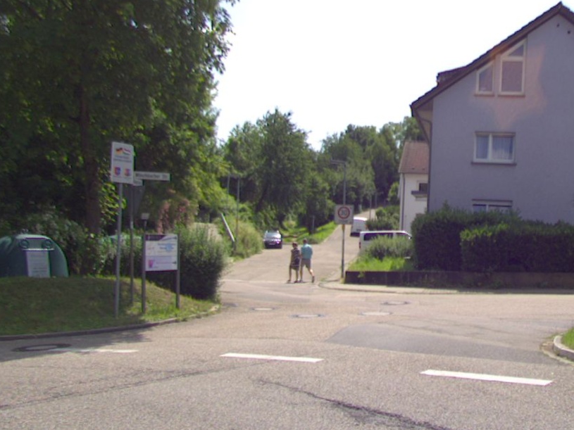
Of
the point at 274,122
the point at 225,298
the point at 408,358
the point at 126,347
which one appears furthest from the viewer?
the point at 274,122

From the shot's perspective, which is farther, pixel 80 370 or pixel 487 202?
pixel 487 202

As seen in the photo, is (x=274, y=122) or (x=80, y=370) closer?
(x=80, y=370)

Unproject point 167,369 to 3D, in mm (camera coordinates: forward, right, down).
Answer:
(9035, -1461, 1883)

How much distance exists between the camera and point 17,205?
24016 mm

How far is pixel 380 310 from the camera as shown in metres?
16.7

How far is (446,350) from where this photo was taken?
9.67m

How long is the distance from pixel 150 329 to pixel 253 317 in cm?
268

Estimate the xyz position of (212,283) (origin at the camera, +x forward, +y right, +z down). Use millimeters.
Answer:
(19078, -1907, 1796)

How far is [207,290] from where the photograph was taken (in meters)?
18.9

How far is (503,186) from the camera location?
2853 centimetres

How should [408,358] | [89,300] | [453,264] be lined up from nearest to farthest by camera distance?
[408,358] → [89,300] → [453,264]

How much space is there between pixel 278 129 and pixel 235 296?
58.5 m

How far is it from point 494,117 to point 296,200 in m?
50.5

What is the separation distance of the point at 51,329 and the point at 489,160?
20.4m

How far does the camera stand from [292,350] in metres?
10.2

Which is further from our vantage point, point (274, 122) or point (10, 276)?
point (274, 122)

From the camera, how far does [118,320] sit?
46.7 ft

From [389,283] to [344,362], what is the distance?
17.0 meters

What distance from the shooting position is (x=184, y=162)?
25.9m

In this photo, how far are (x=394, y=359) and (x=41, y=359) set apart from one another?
4.99 meters

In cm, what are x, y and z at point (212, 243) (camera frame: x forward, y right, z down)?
(1931, -191, 75)

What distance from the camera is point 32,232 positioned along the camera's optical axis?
2249cm
